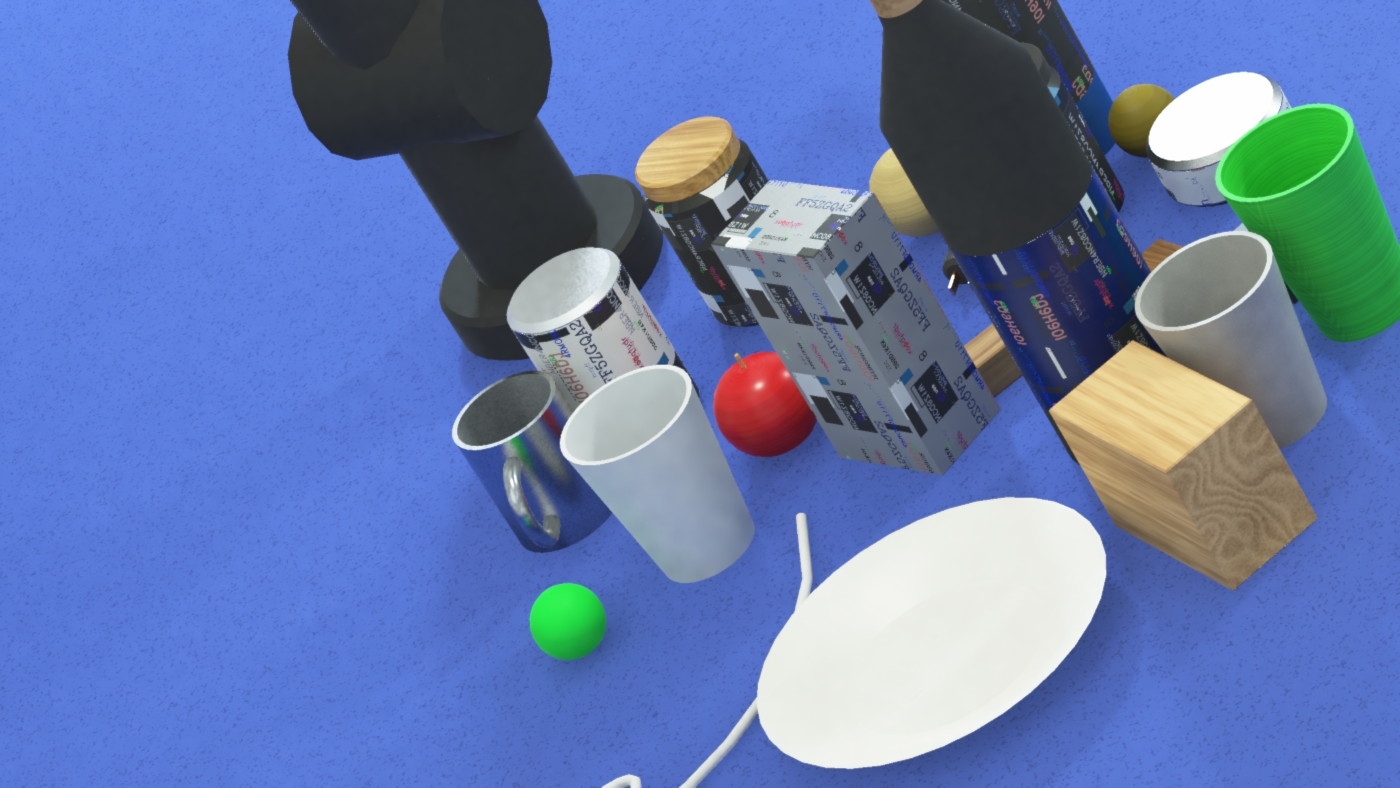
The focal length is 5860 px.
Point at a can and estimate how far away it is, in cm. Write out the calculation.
Pixel: (1208, 132)
Opposite edges: (1169, 194), (1251, 73)
Apparent size = √((1251 − 1169)² + (194 − 73)²) = 146 px
Actual size ≈ 8.6 cm
Depth = focal length × actual size / apparent size = 5860 × 8.6 / 146 = 345.2 cm
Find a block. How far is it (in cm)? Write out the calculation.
Pixel: (1184, 464)
Opposite edges: (1103, 366), (1266, 561)
Apparent size = √((1266 − 1103)² + (561 − 366)²) = 254 px
Actual size ≈ 14.0 cm
Depth = focal length × actual size / apparent size = 5860 × 14.0 / 254 = 323.0 cm
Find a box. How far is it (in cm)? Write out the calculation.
Pixel: (856, 326)
Opposite edges: (769, 181), (946, 471)
Apparent size = √((946 − 769)² + (471 − 181)²) = 340 px
Actual size ≈ 18.9 cm
Depth = focal length × actual size / apparent size = 5860 × 18.9 / 340 = 325.7 cm
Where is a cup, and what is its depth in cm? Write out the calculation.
Pixel: (1318, 217)
Opposite edges: (1276, 259), (1376, 186)
Apparent size = √((1376 − 1276)² + (259 − 186)²) = 124 px
Actual size ≈ 6.6 cm
Depth = focal length × actual size / apparent size = 5860 × 6.6 / 124 = 311.9 cm
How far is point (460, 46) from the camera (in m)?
3.459
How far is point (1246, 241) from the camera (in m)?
3.106
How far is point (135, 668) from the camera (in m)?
3.507
